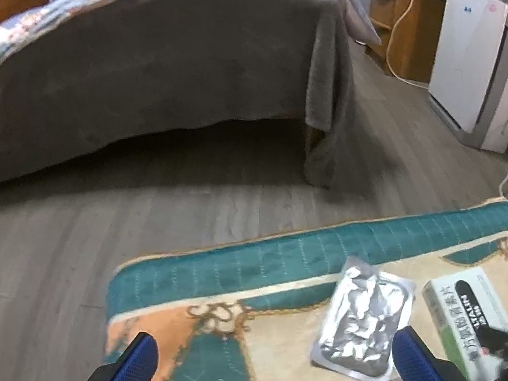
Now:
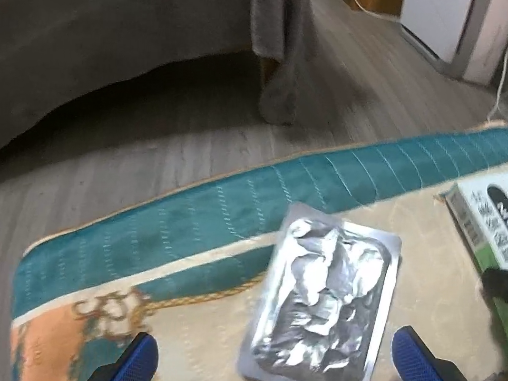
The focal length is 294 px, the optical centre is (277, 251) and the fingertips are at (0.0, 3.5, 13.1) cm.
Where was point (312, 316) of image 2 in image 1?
[359, 326]
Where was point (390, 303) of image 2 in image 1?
[406, 323]
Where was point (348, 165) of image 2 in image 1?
[383, 233]
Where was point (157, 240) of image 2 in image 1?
[255, 270]
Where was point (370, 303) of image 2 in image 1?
[394, 321]
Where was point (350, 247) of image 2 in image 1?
[383, 286]
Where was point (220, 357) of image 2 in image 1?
[298, 350]
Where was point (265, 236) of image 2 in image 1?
[331, 276]
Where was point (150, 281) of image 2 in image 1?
[251, 297]
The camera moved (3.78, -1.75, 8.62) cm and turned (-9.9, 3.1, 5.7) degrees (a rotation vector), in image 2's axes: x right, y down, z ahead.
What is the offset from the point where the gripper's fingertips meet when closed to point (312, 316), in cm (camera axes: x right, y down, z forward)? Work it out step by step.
In image 1: (359, 326)
Lens distortion: small
Without the rotation = (359, 326) rotated by (9.9, -3.1, -5.7) degrees = (344, 266)
Shift in y = 266 - 316 = -50 px
Pixels from centre = 266 - 251 = 15 px
Depth = (focal length * move down - pixels from centre * move ahead) / shift = (294 * (-1.75) - 15 * 8.62) / (-50) = (-514.5 - 129.3) / (-50) = -643.8 / (-50) = 12.9 cm
Right of the camera = (x - centre x) * depth / focal length = (312 - 277) * 12.9 / 294 = 1.5 cm
Down from the camera = (y - centre y) * depth / focal length = (316 - 251) * 12.9 / 294 = 2.9 cm
From the fingertips = (right, down, depth) - fingertips = (1.5, 2.9, 12.9) - (0.0, 3.5, 13.1) = (1.5, -0.6, -0.2) cm
Between the fingers? yes
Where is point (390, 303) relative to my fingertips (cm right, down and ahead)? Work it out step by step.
In image 1: (406, 323)
Lens distortion: too large to triangulate
Depth by eye: about 14.5 cm
Right of the camera: about 6.0 cm
Down from the camera: about 2.8 cm
From the fingertips = (right, down, depth) - fingertips = (6.0, 2.8, 14.5) - (0.0, 3.5, 13.1) = (6.0, -0.7, 1.4) cm
Between the fingers? no
